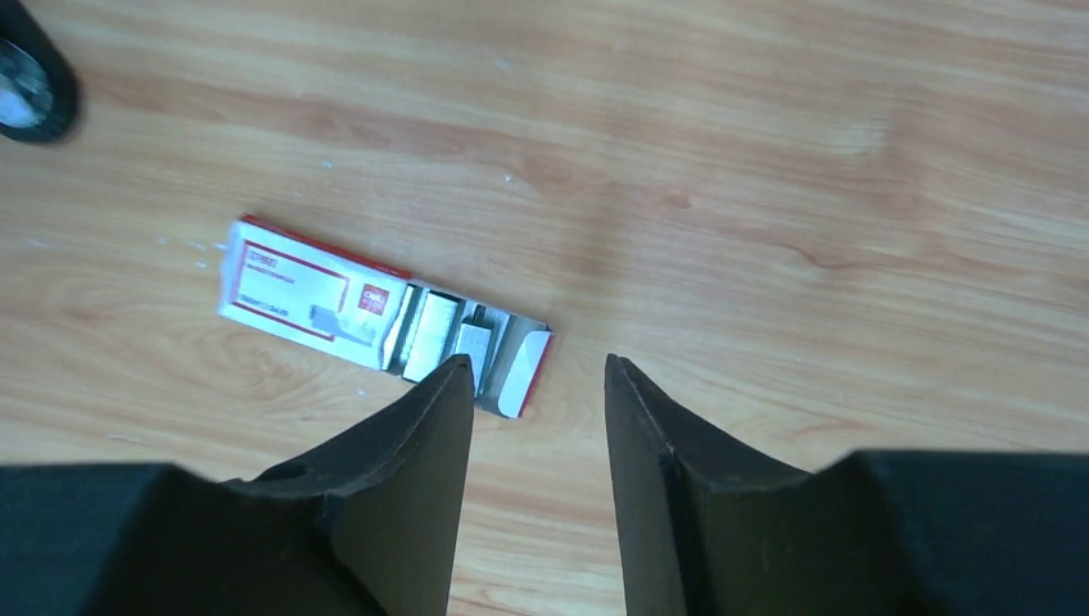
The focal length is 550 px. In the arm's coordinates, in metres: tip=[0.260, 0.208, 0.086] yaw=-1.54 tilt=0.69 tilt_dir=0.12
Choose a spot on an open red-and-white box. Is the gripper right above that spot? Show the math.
Open red-and-white box: at (308, 298)
Spot straight below the gripper: (537, 321)
Offset right in the picture ≈ -0.086 m
Offset up in the picture ≈ 0.011 m
Picture right, in the arm's axes = (cos(yaw), sin(yaw)) = (cos(-1.54), sin(-1.54)) = (0.031, -1.000)
Picture up, in the arm's axes = (-sin(yaw), cos(yaw)) = (1.000, 0.031)
Move = offset right × picture right + offset up × picture up = -0.086 × (0.031, -1.000) + 0.011 × (1.000, 0.031) = (0.008, 0.086) m
Goal = tip + move = (0.260, 0.208) + (0.008, 0.086) = (0.268, 0.294) m
Distance to move = √(0.008² + 0.086²) = 0.086 m
Lined up (within 0.02 m)? 0.086 ≥ 0.02, so no
